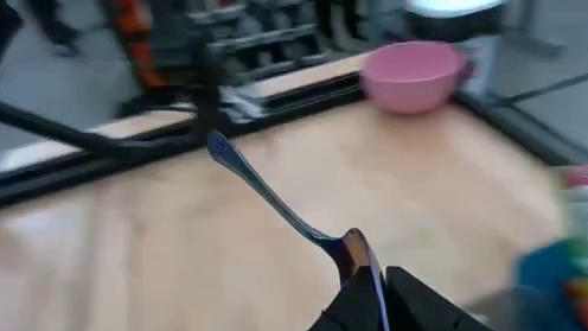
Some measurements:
**Question:** Estimate the camera's range to the pink bowl. Use cm. Don't use digits.
**Answer:** Sixty-two centimetres.

**Question:** I need the width of the pink bowl. Use cm. Don't use digits.
**Answer:** Fourteen centimetres.

